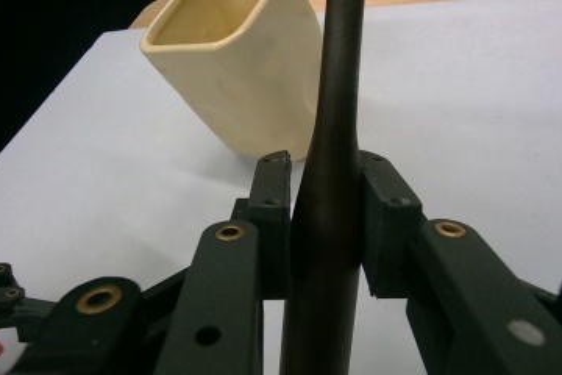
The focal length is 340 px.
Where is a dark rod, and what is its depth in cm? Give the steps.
Pixel: (327, 232)
Edge pixels: (301, 185), (359, 190)
Size in the image = √((359 - 301)² + (190 - 185)²) = 58 px
Actual size ≈ 1.5 cm
Depth = focal length · actual size / size in the image = 340 · 1.5 / 58 = 8.8 cm
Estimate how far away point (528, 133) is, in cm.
20.0
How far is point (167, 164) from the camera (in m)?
0.306
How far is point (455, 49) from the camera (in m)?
0.253
